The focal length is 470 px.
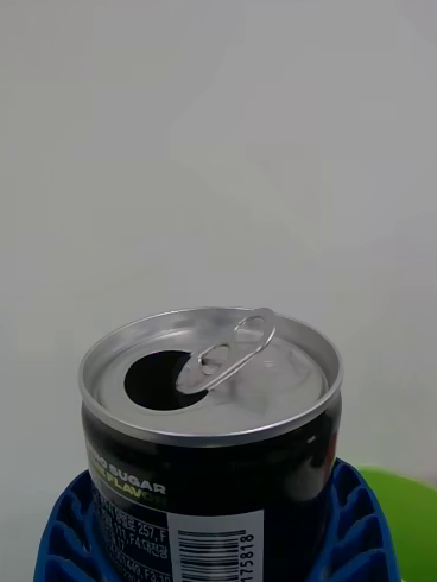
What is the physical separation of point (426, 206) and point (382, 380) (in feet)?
0.52

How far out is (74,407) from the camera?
1.075 feet

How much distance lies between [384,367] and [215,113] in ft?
0.85

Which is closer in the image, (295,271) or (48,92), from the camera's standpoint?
(48,92)

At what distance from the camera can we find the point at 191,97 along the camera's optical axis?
317mm

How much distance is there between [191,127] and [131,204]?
66 millimetres

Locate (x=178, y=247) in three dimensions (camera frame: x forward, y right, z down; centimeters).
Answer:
(33.1, -2.8, -3.0)

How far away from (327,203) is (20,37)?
232mm

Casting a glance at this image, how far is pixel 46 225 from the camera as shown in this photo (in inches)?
11.83

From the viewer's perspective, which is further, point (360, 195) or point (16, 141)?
point (360, 195)

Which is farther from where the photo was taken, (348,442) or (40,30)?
(348,442)

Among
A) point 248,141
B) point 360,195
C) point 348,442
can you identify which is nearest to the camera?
point 248,141

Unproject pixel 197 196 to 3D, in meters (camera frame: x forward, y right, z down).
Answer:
(0.329, -0.014, -0.066)

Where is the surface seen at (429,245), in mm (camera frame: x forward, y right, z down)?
(404, 183, -40)

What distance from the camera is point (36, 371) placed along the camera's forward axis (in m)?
0.31

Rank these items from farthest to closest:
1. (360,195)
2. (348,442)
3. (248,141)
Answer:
(348,442), (360,195), (248,141)

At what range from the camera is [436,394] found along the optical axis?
44.5 centimetres

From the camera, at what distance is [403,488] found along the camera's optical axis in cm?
42.6

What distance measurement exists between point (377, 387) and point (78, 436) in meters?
0.26

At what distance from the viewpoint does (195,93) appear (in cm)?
31.7

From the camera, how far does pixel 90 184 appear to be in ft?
1.00

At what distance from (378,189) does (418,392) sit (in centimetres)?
19.8

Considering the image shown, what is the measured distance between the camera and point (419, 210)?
39.4 centimetres
